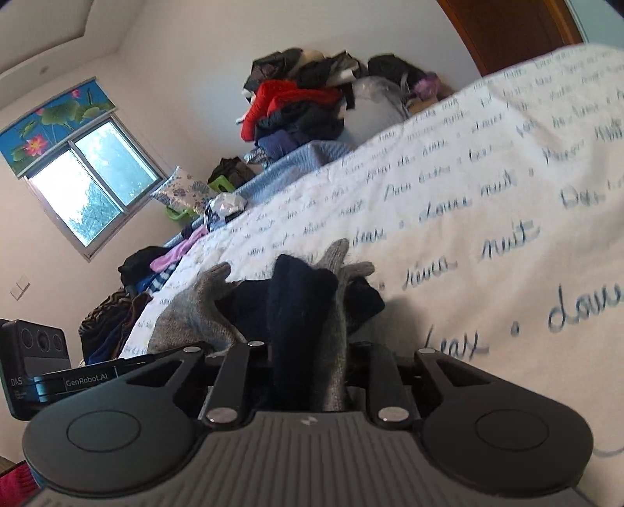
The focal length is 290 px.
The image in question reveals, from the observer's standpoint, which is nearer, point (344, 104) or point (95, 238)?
point (344, 104)

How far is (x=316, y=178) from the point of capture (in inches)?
21.47

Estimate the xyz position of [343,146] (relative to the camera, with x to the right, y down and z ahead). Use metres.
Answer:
(0.111, -0.367, 0.891)

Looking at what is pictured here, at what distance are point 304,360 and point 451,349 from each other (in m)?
0.092

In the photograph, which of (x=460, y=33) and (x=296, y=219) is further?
(x=460, y=33)

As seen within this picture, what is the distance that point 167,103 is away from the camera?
8.139 ft

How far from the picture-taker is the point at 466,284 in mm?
166

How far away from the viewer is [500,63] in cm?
140.0

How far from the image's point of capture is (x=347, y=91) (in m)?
1.644

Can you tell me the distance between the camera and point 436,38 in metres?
1.489

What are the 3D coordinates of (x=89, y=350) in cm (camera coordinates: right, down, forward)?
(-57.7, 23.6, 58.2)

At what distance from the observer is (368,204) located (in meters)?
0.332

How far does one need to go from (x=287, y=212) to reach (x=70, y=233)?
221.7 centimetres

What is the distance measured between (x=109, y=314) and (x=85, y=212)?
6.152 ft

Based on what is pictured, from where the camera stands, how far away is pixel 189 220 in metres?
2.328

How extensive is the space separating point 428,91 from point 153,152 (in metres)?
2.469

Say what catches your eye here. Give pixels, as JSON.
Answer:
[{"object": "window", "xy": [93, 187]}]
